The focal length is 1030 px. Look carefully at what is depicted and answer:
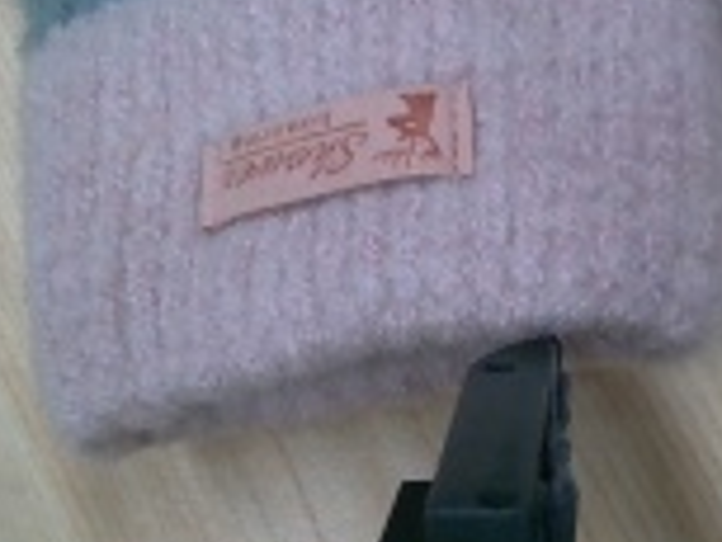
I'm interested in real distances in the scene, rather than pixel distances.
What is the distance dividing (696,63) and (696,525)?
0.056 m

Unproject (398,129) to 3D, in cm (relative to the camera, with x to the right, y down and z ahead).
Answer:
(0.4, -1.5, 11.2)

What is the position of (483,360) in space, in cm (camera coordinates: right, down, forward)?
(1.2, 0.9, 9.9)

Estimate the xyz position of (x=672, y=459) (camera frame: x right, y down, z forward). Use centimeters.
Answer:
(3.9, 2.4, 12.3)

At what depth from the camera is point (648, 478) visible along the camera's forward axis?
0.124m

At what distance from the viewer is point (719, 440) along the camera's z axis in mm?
123

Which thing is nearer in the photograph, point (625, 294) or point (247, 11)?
point (625, 294)

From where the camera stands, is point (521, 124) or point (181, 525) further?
point (181, 525)

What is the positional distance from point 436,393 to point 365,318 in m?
0.017

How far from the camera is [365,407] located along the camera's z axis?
13.4 cm

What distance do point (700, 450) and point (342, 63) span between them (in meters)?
0.063

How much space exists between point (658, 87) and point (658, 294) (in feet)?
0.077

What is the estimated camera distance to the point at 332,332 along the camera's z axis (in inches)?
4.26

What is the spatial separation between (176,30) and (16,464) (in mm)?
60

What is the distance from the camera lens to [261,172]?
4.56 inches

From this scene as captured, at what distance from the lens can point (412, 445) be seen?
0.131m

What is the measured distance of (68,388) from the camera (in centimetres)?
12.2

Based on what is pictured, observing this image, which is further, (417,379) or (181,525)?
(181,525)

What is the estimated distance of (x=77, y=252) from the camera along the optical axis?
0.125 m

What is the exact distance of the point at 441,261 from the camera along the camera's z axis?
0.107 m
